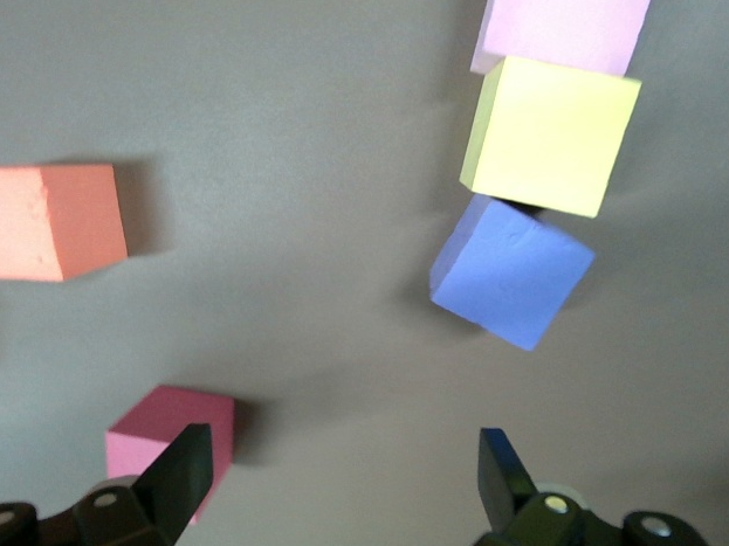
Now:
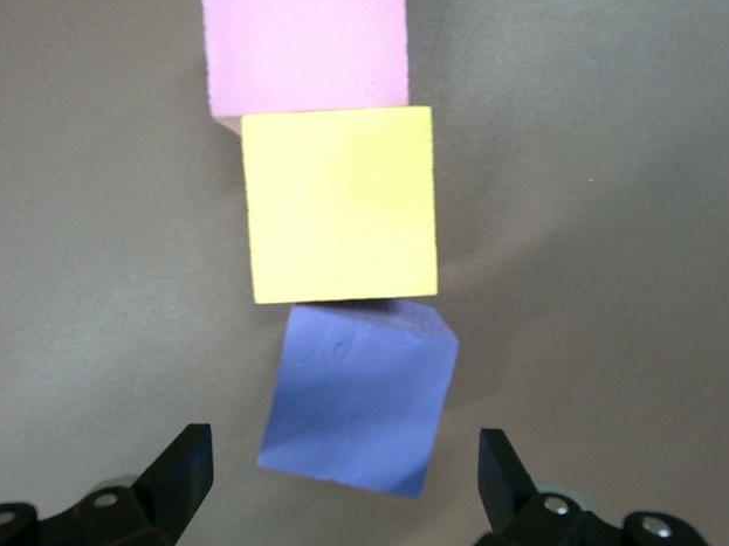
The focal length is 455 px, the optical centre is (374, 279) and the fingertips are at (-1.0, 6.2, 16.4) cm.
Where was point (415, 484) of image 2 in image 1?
[531, 342]
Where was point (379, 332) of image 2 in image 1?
[544, 233]
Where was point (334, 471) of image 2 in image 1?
[480, 318]
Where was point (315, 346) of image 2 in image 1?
[497, 231]
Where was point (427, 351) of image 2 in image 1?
[572, 255]
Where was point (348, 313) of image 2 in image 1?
[526, 215]
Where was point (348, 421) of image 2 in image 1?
[501, 287]
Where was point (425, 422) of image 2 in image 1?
[552, 303]
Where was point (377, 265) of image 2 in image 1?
[562, 186]
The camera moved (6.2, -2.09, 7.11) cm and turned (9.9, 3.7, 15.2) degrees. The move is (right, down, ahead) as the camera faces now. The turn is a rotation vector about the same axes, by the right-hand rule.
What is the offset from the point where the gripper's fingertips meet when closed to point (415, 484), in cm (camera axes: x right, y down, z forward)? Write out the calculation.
Same point in image 1: (531, 342)
Lens distortion: small
With the camera's turn undone = (531, 342) rotated by (-9.9, -3.7, -15.2) degrees = (525, 381)
Disparity in x = 525 - 415 = 110 px
Pixels from centre = 525 - 374 = 151 px
Depth = (focal length * move right - pixels from centre * move ahead) / disparity = (455 * 6.2 - 151 * 7.11) / 110 = (2821 - 1073.61) / 110 = 1747.39 / 110 = 15.9 cm
Right of the camera = (x - centre x) * depth / focal length = (415 - 374) * 15.9 / 455 = 1.4 cm
Down from the camera = (y - centre y) * depth / focal length = (484 - 279) * 15.9 / 455 = 7.2 cm
Offset = (right, down, depth) - fingertips = (1.4, 7.2, 15.9) - (-1.0, 6.2, 16.4) = (2.4, 1.0, -0.5) cm
Would the fingertips close on that exact spot? maybe
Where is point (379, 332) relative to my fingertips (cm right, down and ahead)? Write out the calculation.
Same point in image 1: (544, 233)
Lens distortion: small
With the camera's turn undone = (544, 233) rotated by (-9.9, -3.7, -15.2) degrees = (503, 273)
Disparity in x = 503 - 379 = 124 px
Pixels from centre = 503 - 374 = 129 px
Depth = (focal length * move right - pixels from centre * move ahead) / disparity = (455 * 6.2 - 129 * 7.11) / 124 = (2821 - 917.19) / 124 = 1903.81 / 124 = 15.4 cm
Right of the camera = (x - centre x) * depth / focal length = (379 - 374) * 15.4 / 455 = 0.2 cm
Down from the camera = (y - centre y) * depth / focal length = (332 - 279) * 15.4 / 455 = 1.8 cm
Offset = (right, down, depth) - fingertips = (0.2, 1.8, 15.4) - (-1.0, 6.2, 16.4) = (1.2, -4.4, -1.0) cm
Would the fingertips close on that exact spot? no
